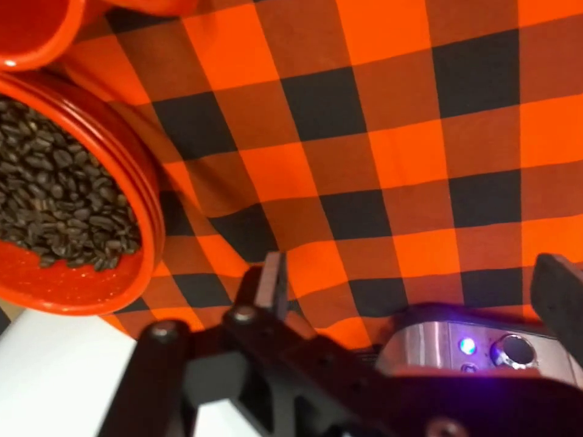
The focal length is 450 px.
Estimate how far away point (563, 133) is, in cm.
23.1
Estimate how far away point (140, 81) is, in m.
0.246
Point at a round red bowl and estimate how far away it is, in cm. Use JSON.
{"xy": [59, 290], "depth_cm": 29.3}
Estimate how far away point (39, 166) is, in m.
0.262
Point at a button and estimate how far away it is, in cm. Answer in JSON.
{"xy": [513, 355], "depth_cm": 28.1}
